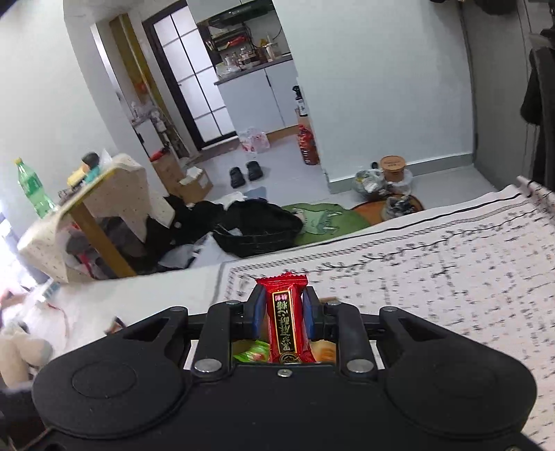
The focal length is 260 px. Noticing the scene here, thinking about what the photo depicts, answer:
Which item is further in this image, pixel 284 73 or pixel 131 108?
pixel 131 108

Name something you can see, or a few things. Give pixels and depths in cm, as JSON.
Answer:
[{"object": "red candy bar wrapper", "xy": [285, 323], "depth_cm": 11.8}]

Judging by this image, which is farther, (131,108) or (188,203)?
(131,108)

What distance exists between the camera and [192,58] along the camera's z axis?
7.666ft

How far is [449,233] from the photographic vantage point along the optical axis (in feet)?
1.225

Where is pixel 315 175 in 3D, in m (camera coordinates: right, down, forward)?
(0.197, -0.343, 1.646)

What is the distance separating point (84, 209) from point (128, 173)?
0.220m

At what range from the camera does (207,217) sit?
1.404m

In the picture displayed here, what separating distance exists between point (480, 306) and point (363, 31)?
1.211 meters

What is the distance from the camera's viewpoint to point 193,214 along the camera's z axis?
143.0 centimetres

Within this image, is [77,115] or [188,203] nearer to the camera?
[77,115]

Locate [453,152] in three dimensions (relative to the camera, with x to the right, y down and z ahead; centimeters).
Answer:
(96.8, -43.6, 121.2)

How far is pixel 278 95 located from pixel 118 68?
6.647ft

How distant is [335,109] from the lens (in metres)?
1.187

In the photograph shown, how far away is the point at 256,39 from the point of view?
219.9 centimetres

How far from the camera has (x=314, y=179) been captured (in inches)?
63.18

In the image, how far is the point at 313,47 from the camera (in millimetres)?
1001

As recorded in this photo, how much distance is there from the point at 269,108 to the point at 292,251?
7.027 feet
